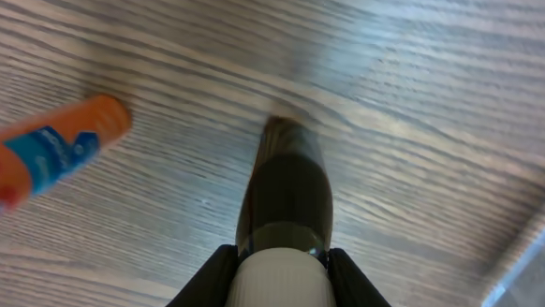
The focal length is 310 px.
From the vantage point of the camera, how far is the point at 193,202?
0.610ft

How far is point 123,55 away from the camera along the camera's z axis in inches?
6.14

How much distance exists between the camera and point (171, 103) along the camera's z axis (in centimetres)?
16.3

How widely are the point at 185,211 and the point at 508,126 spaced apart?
18.6cm

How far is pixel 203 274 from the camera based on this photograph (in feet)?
0.24

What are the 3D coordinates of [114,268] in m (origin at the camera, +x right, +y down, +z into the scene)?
(-0.109, 0.079, 0.212)

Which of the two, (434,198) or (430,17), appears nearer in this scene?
(430,17)

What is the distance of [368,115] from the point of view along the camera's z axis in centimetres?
15.7

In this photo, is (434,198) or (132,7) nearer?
(132,7)

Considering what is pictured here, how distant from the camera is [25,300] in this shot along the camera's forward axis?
231 mm

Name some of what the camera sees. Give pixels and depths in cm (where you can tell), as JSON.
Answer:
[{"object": "orange tube", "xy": [55, 153], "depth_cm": 11.7}, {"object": "dark bottle", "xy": [284, 190]}]

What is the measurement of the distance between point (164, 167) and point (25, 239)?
11.9 centimetres

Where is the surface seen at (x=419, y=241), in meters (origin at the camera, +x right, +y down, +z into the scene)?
(0.090, 0.054, 0.183)

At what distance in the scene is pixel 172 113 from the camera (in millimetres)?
166

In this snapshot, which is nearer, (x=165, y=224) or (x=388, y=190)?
(x=388, y=190)

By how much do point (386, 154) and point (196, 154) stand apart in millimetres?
106

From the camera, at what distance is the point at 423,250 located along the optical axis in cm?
18.5

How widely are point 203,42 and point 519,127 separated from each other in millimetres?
167
